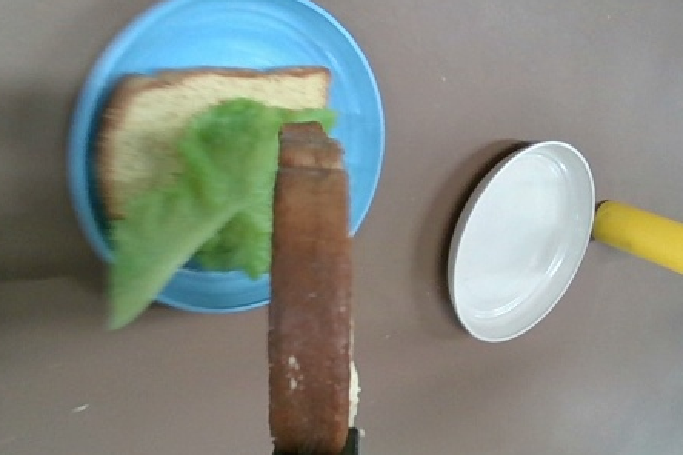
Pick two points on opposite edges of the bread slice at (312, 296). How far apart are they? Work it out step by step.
True span ≈ 1.6 cm
Endpoints: (271, 298), (351, 296)
Span in pixels = √((351 - 271)² + (298 - 296)²) = 80 px
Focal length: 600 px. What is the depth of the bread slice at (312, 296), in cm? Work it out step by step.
Depth = focal length × true span / span in pixels = 600 × 1.6 / 80 = 12.0 cm
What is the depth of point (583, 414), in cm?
83.4
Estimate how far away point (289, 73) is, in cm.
36.8
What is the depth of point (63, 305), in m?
0.351
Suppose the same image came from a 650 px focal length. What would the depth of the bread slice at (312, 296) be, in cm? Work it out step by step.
Depth = focal length × true span / span in pixels = 650 × 1.6 / 80 = 13.0 cm
